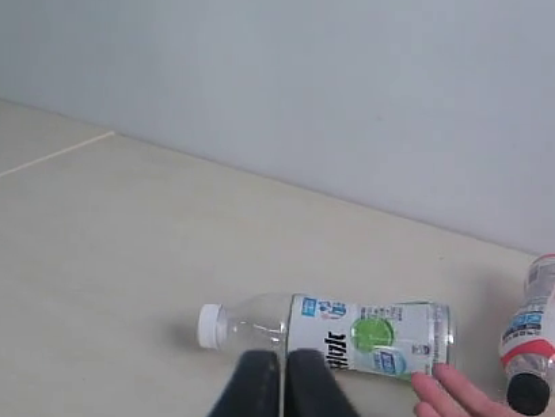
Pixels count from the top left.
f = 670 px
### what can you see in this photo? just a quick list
two plastic bottles, some fingers, a dark blurry gripper, a pale surface and a plain wall

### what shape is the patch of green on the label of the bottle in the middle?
roughly round

### Work out how far the red-orange-label bottle located at (546, 326) is from the camera's viewpoint. In centimetres, please. Round it.
56 cm

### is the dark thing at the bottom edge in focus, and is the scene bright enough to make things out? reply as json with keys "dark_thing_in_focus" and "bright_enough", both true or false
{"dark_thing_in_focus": false, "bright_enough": true}

